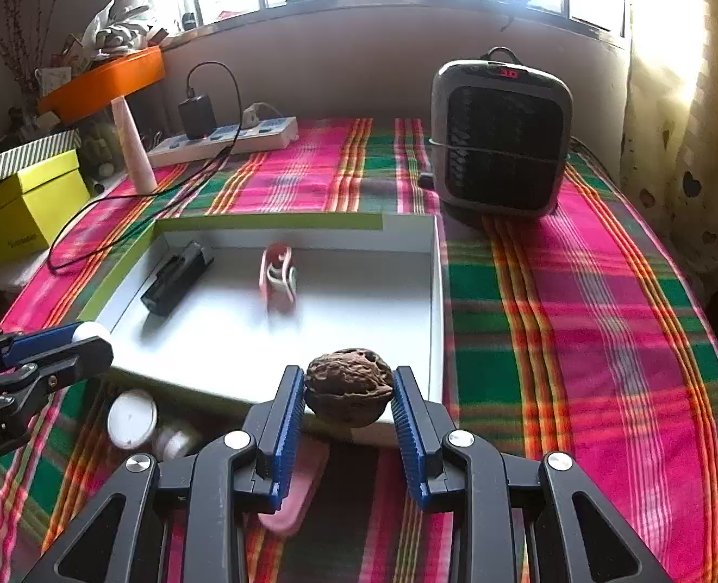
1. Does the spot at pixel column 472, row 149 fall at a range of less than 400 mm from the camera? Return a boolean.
true
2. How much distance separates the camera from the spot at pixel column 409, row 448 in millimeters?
84
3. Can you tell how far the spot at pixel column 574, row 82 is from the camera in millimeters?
428
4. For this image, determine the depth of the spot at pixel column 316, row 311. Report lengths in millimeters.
216
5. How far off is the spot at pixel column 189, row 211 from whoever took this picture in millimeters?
327
